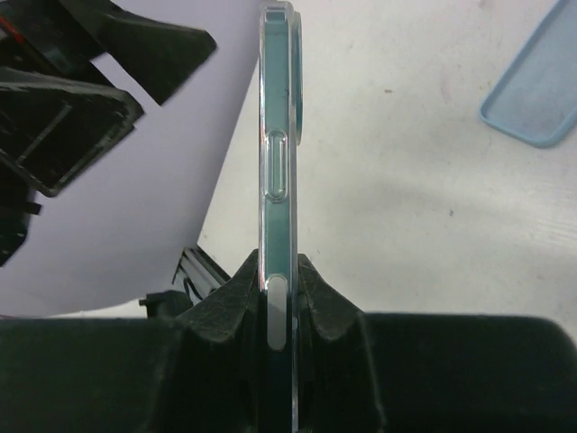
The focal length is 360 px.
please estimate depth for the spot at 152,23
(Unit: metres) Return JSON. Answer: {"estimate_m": 0.219}
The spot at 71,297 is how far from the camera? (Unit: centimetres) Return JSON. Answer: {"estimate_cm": 71.7}
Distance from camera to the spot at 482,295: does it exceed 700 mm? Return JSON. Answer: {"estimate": false}
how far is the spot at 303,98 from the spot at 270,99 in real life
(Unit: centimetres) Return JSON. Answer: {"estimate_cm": 50.7}
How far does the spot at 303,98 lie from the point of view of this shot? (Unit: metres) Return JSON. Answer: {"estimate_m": 0.583}
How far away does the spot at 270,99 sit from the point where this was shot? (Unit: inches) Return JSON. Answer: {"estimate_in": 4.0}
